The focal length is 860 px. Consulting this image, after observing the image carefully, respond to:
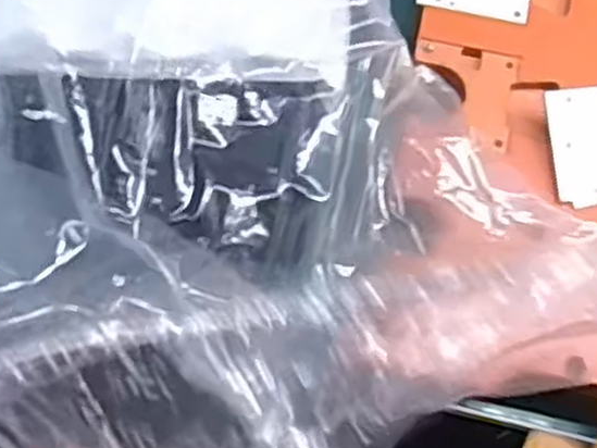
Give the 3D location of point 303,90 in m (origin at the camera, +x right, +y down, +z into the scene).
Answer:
(0.001, -0.030, 0.196)

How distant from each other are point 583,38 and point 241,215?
237 millimetres

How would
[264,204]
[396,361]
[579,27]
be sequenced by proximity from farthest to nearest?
[579,27], [264,204], [396,361]

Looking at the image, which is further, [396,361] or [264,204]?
[264,204]

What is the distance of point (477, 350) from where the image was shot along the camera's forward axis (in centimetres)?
13.6

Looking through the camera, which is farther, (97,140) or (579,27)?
(579,27)

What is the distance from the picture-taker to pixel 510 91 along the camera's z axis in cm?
35.7

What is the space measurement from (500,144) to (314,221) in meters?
0.181

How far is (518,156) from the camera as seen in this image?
0.347 metres

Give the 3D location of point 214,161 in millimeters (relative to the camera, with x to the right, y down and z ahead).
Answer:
(-18, -14, 190)

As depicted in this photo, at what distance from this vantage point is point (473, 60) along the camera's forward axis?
0.360 metres

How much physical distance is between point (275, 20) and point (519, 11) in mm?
196

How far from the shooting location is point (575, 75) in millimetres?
358

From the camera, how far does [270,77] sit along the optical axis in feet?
0.642

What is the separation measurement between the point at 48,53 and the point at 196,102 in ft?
0.116

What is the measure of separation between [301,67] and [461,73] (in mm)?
176

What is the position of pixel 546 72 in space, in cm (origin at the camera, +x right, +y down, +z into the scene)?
(10.4, -6.3, 35.8)

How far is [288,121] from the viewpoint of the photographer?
0.193 m

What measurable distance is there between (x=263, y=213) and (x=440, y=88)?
0.251ft

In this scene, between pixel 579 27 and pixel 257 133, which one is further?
pixel 579 27

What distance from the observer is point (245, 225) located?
0.183 metres

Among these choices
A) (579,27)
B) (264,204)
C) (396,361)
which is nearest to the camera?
(396,361)

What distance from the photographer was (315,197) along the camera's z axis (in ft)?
0.617
